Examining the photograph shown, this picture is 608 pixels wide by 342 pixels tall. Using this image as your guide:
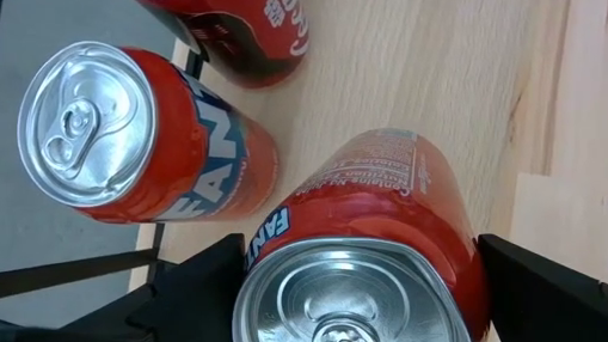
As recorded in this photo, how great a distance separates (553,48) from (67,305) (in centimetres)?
139.9

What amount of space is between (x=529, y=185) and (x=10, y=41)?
5.721ft

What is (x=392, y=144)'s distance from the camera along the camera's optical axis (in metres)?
0.140

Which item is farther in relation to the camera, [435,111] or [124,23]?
[124,23]

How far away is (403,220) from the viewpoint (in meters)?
0.085

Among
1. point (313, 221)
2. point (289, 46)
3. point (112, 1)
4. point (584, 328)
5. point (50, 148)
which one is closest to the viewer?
point (584, 328)

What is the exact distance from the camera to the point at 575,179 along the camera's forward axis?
0.249m

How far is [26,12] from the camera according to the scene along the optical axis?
4.712 ft

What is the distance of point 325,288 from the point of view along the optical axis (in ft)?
0.276

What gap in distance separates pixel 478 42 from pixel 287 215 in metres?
0.201

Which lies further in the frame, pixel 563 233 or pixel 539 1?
pixel 539 1

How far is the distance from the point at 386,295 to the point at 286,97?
0.696 feet

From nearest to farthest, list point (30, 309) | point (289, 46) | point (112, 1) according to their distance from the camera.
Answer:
point (289, 46)
point (30, 309)
point (112, 1)

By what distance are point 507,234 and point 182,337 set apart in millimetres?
247

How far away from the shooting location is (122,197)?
13.6cm

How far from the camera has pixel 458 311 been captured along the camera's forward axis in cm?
7.9

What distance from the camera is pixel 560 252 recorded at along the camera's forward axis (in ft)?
0.804

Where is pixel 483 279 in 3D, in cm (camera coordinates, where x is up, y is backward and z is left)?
(-2.6, -8.9, -4.3)

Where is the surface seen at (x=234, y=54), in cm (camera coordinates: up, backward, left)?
(6.3, -21.3, 3.7)

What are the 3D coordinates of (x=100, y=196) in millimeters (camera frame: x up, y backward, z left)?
(-9, -137, 70)

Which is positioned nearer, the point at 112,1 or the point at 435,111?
the point at 435,111

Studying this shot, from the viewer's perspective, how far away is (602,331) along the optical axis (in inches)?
2.34

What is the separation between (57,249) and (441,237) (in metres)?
1.476
